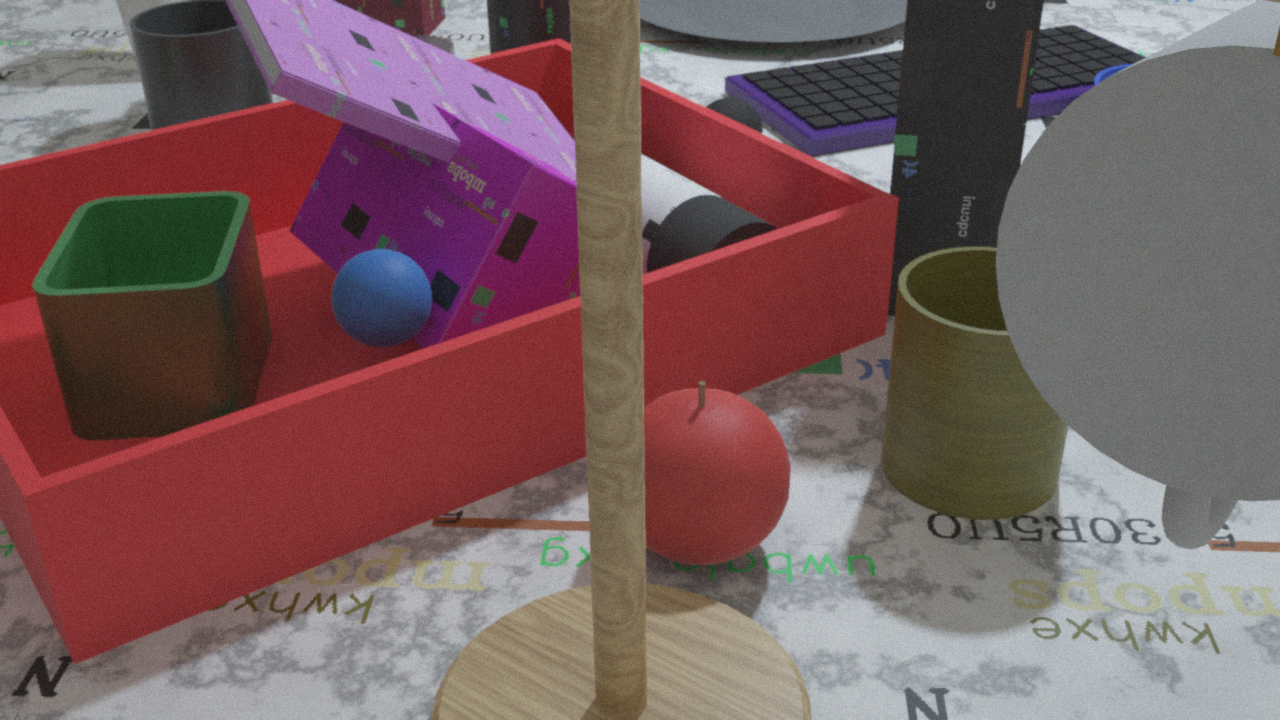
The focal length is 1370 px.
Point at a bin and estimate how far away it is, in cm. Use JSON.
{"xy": [155, 331], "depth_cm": 58.6}
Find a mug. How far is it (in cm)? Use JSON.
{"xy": [194, 63], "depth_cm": 86.2}
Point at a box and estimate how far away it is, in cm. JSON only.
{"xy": [450, 223], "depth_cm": 61.4}
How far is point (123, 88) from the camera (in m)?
1.011
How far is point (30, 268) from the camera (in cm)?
72.1
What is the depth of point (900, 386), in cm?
55.8
